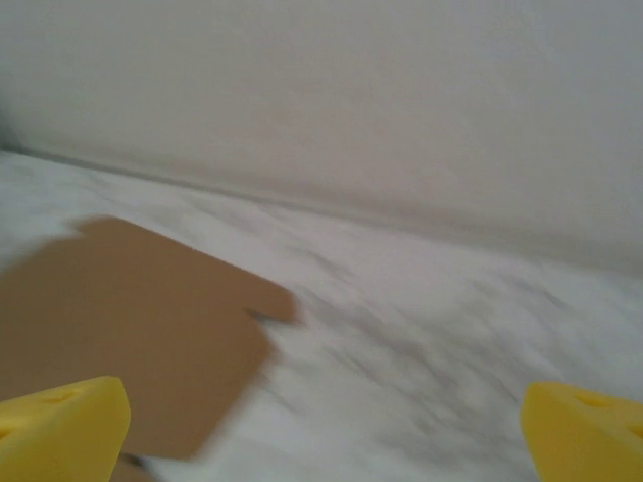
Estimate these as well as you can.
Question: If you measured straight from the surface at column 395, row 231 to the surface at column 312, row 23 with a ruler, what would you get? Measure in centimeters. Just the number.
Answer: 25.6

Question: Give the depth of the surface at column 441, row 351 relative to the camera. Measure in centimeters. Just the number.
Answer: 37.6

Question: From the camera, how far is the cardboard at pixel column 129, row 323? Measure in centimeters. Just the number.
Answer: 40.9

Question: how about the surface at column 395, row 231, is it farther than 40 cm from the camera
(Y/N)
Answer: Y

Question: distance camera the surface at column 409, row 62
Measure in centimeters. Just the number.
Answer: 40.3

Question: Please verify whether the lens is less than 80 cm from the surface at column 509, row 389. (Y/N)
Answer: Y

